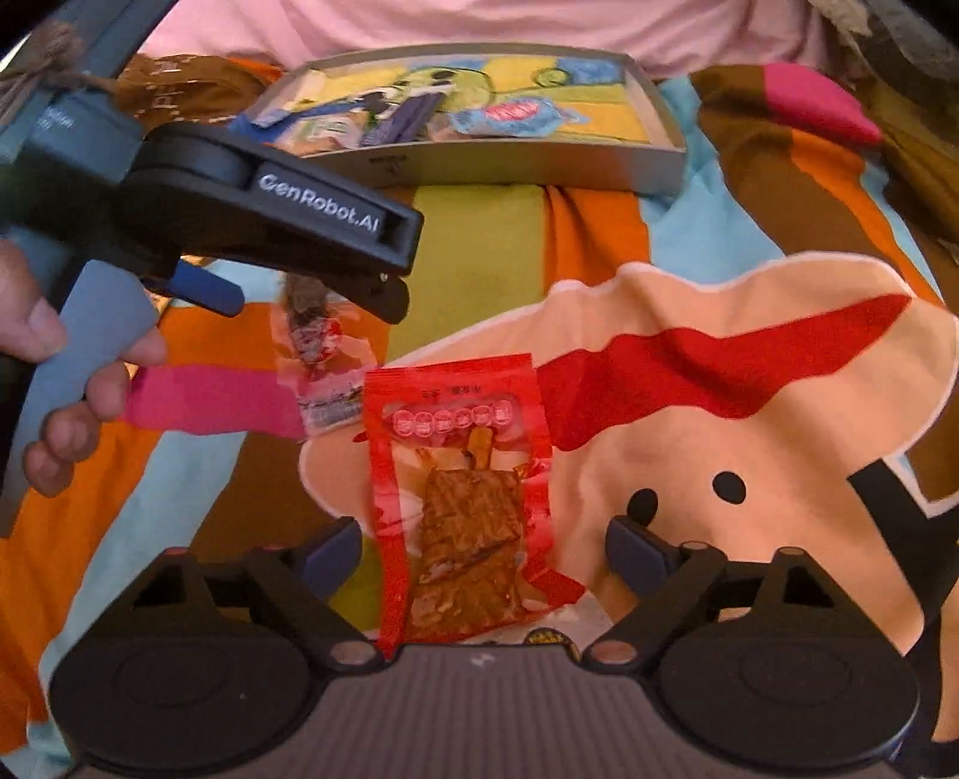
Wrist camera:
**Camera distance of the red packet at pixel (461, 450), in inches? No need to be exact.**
7

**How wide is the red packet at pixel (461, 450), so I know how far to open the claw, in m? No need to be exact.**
0.07

